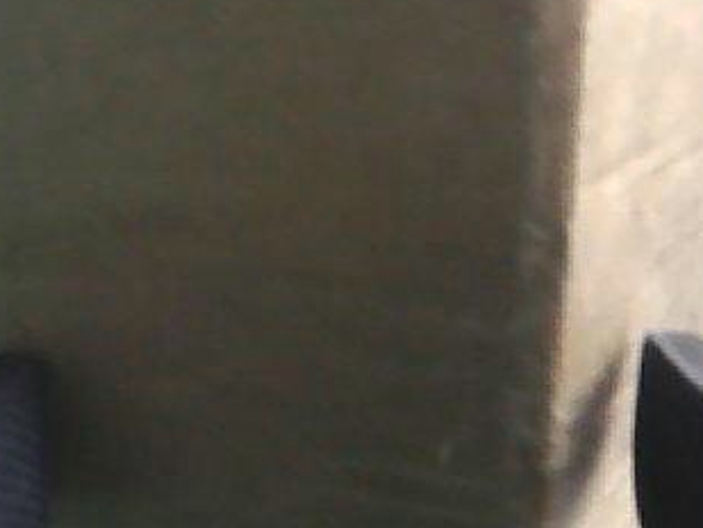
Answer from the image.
[request] Need depth of the spot at pixel [408, 444] from the camera.
[reply] 0.109 m.
[request] what is distance of the spot at pixel [501, 303] to the camera
[reply] 0.100 m.
[request] please estimate depth for the spot at pixel [592, 469]
[reply] 0.121 m.
[request] Work out how far the spot at pixel [167, 335] is from the camera's viewpoint.
[reply] 0.115 m.
